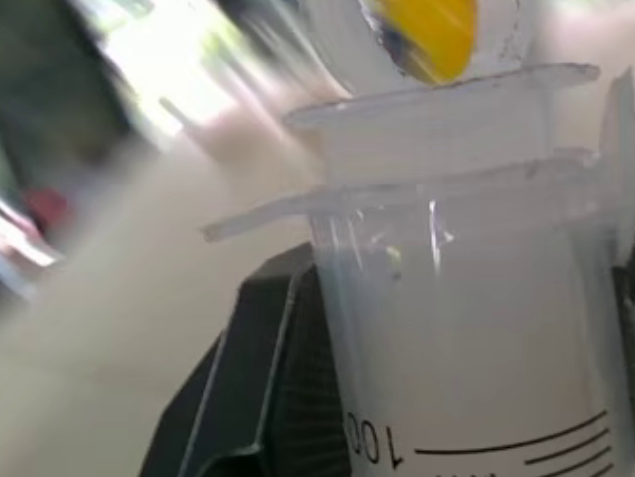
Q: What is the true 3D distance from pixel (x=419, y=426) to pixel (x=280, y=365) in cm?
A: 1.9 centimeters
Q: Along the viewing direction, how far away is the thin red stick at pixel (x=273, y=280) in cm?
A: not in frame
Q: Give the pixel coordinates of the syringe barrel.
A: (x=485, y=405)
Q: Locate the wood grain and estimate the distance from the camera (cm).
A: not visible
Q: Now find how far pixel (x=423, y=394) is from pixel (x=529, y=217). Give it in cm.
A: 2.2 centimeters
